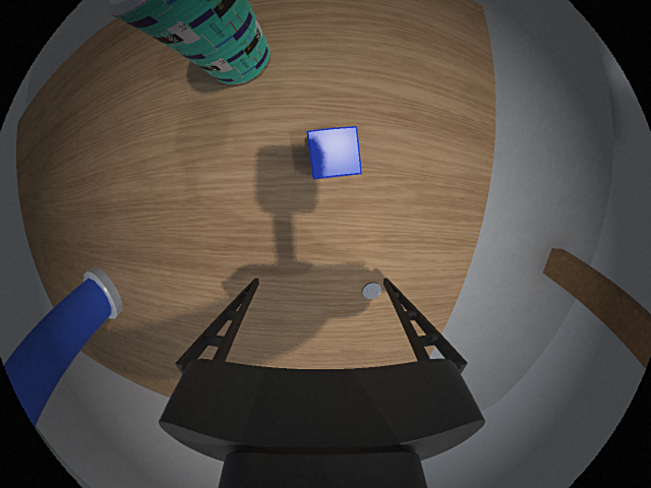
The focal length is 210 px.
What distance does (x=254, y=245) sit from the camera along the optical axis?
0.193 meters

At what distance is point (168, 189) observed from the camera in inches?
6.56

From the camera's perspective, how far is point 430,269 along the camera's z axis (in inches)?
8.38

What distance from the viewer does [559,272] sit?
45.60 inches

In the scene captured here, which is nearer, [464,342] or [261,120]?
[261,120]

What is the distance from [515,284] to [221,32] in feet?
7.516

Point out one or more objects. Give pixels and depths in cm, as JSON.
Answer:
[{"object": "cube", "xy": [334, 151], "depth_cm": 13.4}, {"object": "coin", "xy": [371, 290], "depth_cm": 21.6}, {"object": "can", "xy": [215, 48], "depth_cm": 7.2}]

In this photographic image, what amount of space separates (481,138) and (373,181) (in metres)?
0.130

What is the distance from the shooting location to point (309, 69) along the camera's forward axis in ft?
0.445

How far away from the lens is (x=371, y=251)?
0.201 metres

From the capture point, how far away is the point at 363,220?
189 mm

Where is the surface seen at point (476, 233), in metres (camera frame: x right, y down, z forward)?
(0.169, -0.012, 0.199)

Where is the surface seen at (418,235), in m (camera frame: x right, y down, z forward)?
(0.091, -0.008, 0.197)

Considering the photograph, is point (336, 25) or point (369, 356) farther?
point (369, 356)

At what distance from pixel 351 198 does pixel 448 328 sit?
6.034ft

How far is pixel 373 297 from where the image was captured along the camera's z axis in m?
0.220

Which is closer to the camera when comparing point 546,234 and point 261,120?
point 261,120

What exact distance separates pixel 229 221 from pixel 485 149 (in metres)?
0.266
